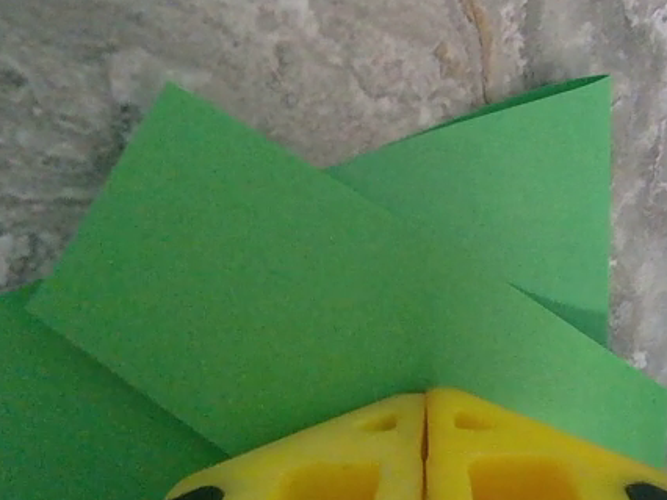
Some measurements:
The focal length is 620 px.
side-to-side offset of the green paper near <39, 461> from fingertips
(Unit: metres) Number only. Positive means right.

-0.038

